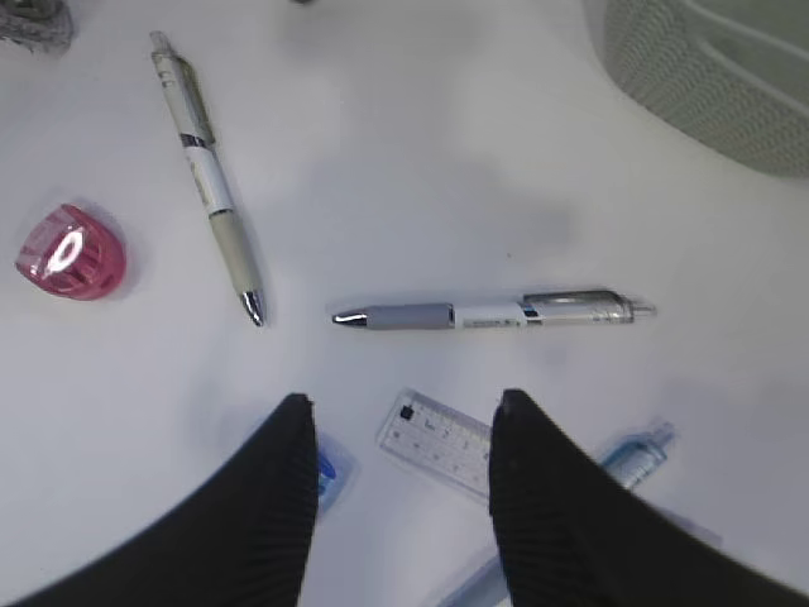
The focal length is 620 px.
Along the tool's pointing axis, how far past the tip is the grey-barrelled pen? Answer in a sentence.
That'd be 15.1 cm.
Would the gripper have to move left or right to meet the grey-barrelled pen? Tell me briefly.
Right for the grey-barrelled pen.
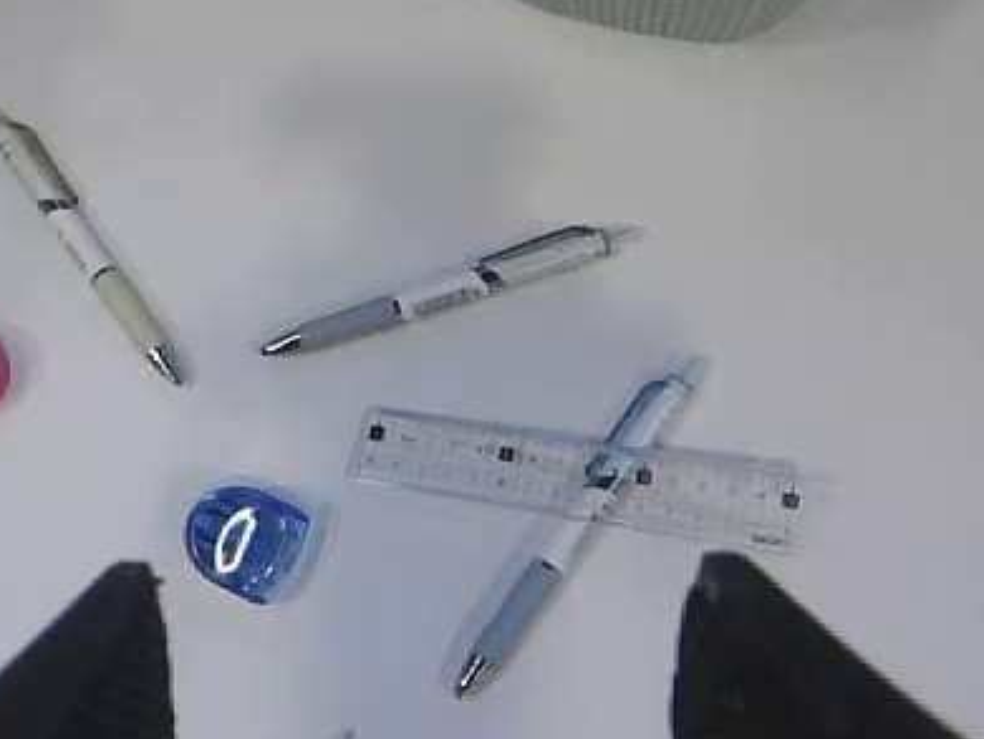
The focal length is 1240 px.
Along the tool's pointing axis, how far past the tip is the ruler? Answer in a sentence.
That'd be 28.5 cm.
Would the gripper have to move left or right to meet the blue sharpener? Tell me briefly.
Left for the blue sharpener.
